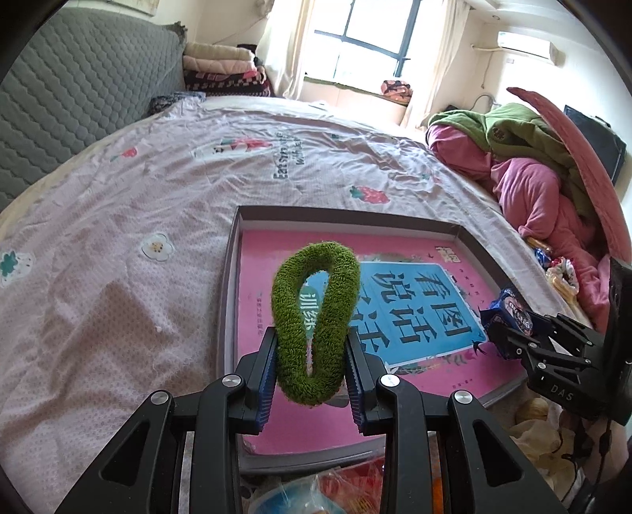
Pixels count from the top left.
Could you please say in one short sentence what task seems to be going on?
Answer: A gripper seems to be picking up or placing a fuzzy green object over a framed pink board on a bed.
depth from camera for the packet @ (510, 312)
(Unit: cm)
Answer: 15.8 centimetres
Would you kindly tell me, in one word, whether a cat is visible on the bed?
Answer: No
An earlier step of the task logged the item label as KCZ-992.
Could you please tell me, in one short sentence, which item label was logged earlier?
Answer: The item label logged earlier was KCZ-992.
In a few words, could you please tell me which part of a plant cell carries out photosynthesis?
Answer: The chloroplast
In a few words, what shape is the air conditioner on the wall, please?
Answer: A long rectangular box
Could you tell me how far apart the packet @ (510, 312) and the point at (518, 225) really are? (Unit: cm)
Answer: 56.6 centimetres
